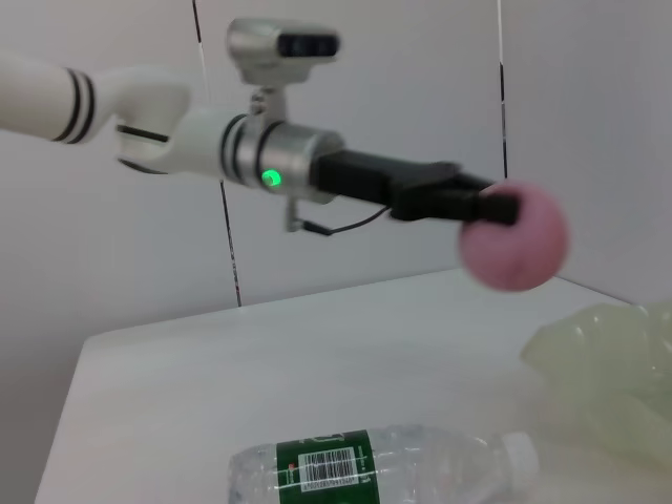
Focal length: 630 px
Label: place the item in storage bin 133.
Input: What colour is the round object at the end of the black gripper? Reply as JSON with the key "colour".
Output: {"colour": "pink"}
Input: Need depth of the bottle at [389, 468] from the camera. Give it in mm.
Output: 357
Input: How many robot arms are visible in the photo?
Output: There is one robot arm visible.
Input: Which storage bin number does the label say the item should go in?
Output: The label says the item should go in storage bin 133.
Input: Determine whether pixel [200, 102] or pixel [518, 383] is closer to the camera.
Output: pixel [518, 383]
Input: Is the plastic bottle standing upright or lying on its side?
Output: The plastic bottle is lying on its side.
